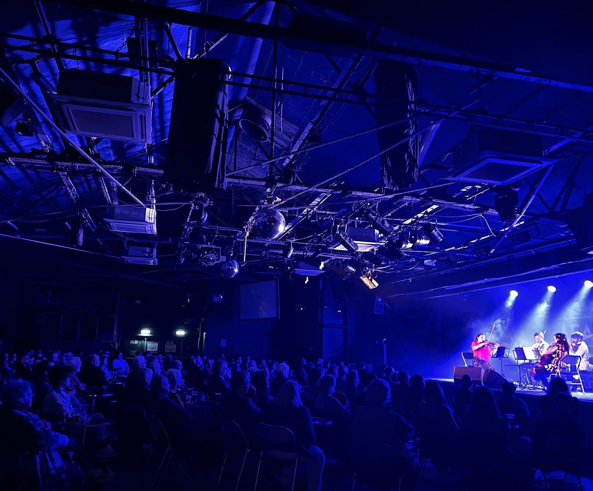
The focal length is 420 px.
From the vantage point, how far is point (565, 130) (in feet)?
18.8

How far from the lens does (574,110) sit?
592 centimetres

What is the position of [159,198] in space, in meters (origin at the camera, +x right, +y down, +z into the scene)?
(-3.49, -1.20, 10.61)

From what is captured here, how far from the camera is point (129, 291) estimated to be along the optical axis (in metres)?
18.0

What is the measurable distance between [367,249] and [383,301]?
8.94 metres

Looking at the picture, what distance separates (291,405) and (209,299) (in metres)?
12.8

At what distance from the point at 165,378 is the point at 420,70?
5.42 m

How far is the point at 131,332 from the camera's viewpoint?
1812 centimetres

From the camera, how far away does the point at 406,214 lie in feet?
33.1

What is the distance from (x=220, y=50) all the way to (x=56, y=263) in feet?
43.6

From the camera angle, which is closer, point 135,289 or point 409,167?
point 409,167

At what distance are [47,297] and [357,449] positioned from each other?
53.8ft

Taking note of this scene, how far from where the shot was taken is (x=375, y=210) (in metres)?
8.60

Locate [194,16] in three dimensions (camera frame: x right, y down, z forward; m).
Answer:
(-0.76, -1.70, 3.10)

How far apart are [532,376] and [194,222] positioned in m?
9.96

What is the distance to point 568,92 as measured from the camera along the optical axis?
18.6ft

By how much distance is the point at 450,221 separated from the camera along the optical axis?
10031 mm

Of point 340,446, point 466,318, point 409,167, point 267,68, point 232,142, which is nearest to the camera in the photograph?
point 409,167

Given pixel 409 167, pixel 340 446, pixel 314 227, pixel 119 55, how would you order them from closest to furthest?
pixel 119 55 < pixel 409 167 < pixel 340 446 < pixel 314 227

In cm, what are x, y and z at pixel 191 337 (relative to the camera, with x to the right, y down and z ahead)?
(-482, 419, 1912)

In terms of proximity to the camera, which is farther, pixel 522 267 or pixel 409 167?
pixel 522 267

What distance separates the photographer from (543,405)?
5.26m

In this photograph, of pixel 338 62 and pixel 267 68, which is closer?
pixel 338 62
